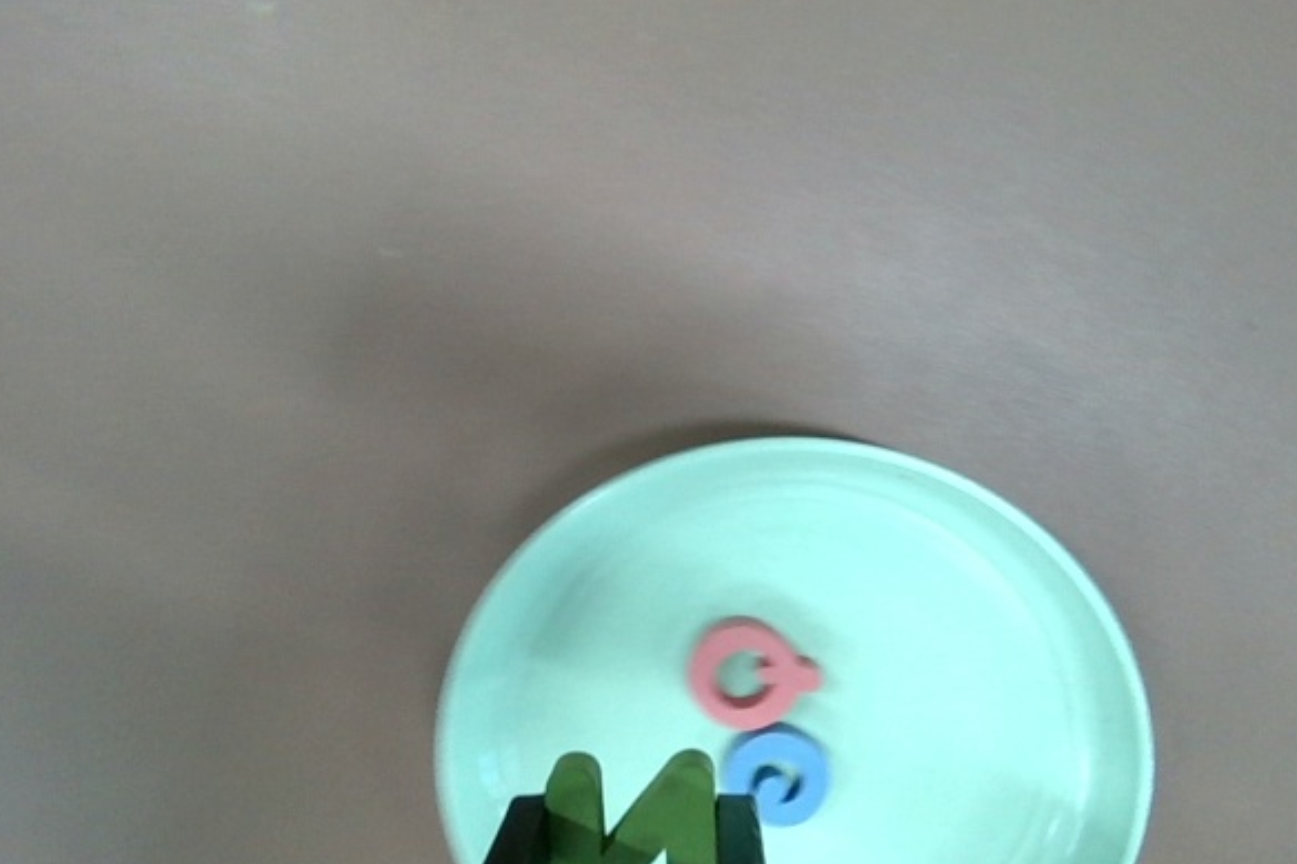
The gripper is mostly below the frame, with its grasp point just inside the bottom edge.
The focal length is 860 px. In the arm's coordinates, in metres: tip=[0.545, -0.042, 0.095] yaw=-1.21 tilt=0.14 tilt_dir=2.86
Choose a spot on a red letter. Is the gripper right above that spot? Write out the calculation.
Red letter: at (749, 669)
Spot straight below the gripper: (632, 840)
Error right in the image ≈ 0.021 m
Error up in the image ≈ -0.004 m
Image right, in the arm's axes = (cos(yaw), sin(yaw)) = (cos(-1.21), sin(-1.21)) = (0.353, -0.936)
Image up, in the arm's axes = (-sin(yaw), cos(yaw)) = (0.936, 0.353)
Move = error right × image right + error up × image up = 0.021 × (0.353, -0.936) + (-0.004) × (0.936, 0.353) = (0.004, -0.021) m
New position = tip + move = (0.545, -0.042) + (0.004, -0.021) = (0.549, -0.063) m
Distance to move = √(0.004² + (-0.021)²) = 0.021 m
Lined up (within 0.02 m)? 0.021 ≥ 0.02, so no
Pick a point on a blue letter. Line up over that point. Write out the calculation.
Blue letter: at (776, 778)
Spot straight below the gripper: (632, 840)
Error right in the image ≈ 0.029 m
Error up in the image ≈ -0.036 m (measured in the arm's xy plane; from this camera angle, the point appears above the landing spot)
Image right, in the arm's axes = (cos(yaw), sin(yaw)) = (cos(-1.21), sin(-1.21)) = (0.353, -0.936)
Image up, in the arm's axes = (-sin(yaw), cos(yaw)) = (0.936, 0.353)
Move = error right × image right + error up × image up = 0.029 × (0.353, -0.936) + (-0.036) × (0.936, 0.353) = (-0.023, -0.040) m
New position = tip + move = (0.545, -0.042) + (-0.023, -0.040) = (0.522, -0.082) m
Distance to move = √((-0.023)² + (-0.040)²) = 0.046 m
Lined up to begin with (within 0.02 m)? 0.046 ≥ 0.02, so no
